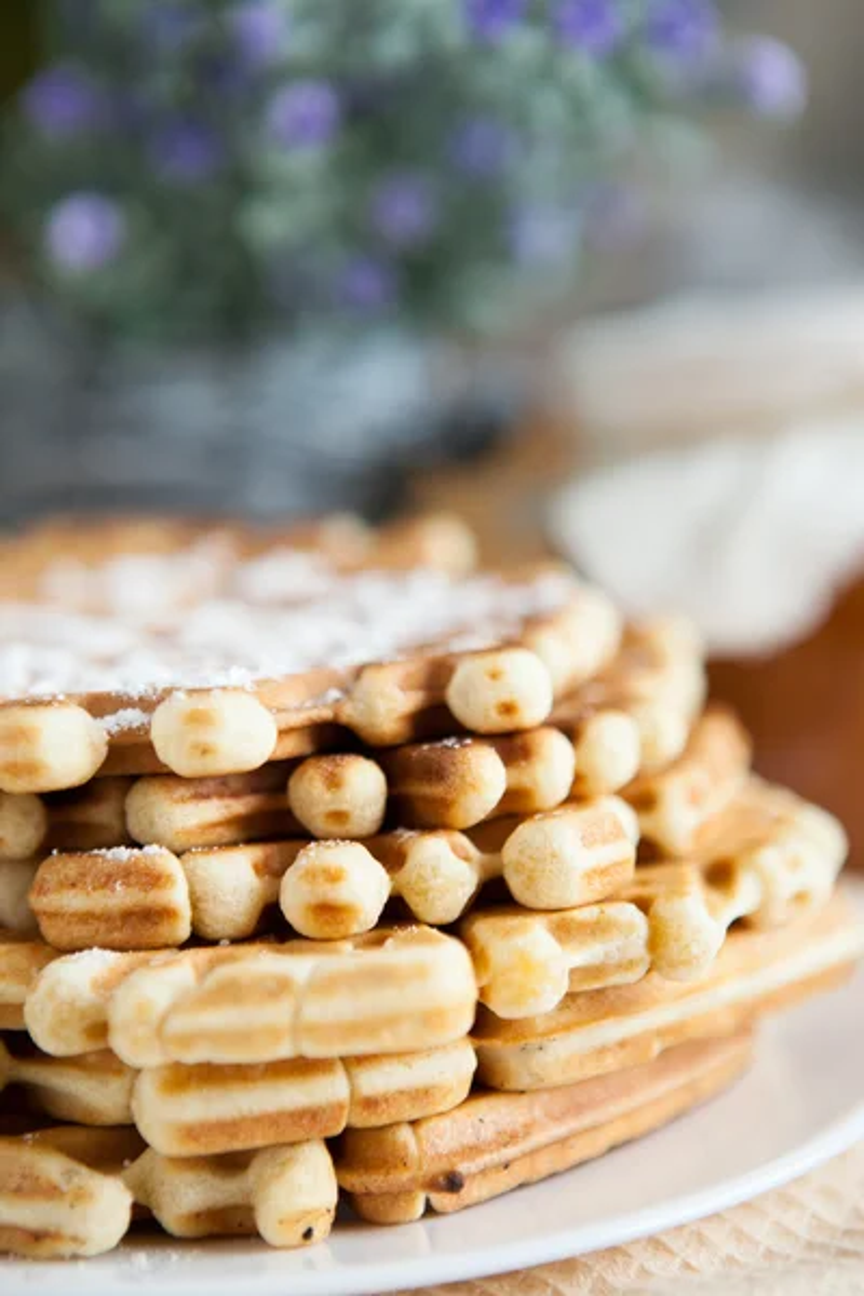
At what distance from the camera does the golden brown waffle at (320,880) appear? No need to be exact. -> 50 cm
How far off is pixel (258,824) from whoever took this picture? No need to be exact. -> 52 cm
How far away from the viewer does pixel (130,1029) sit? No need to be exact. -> 49 cm
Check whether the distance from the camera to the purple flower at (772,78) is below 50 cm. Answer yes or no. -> no
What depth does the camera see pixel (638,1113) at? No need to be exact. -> 53 cm
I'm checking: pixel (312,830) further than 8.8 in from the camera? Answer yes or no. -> yes
